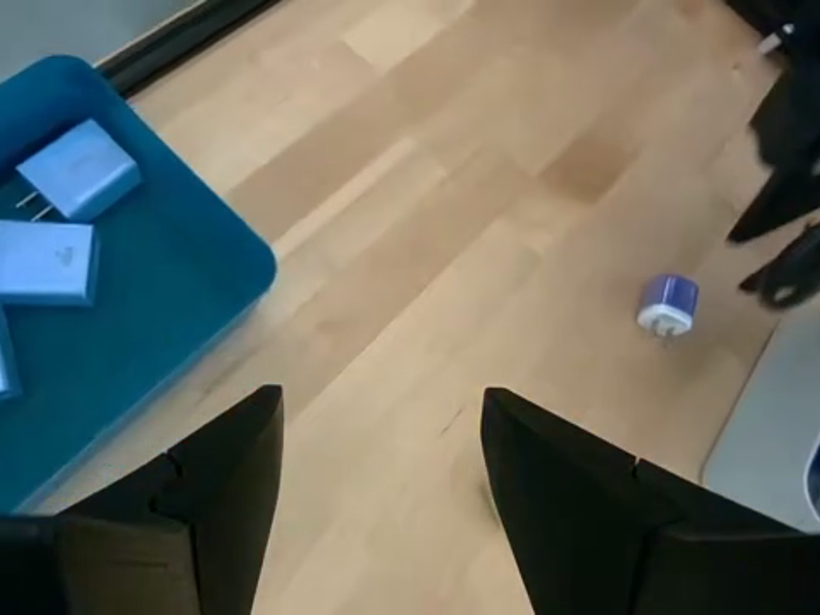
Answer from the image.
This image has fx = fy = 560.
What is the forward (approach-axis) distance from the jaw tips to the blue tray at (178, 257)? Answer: ~26 centimetres.
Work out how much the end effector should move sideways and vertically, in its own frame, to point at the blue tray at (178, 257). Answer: Left by 11 centimetres, then down by 3 centimetres.
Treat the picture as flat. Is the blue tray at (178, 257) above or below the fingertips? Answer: Above.
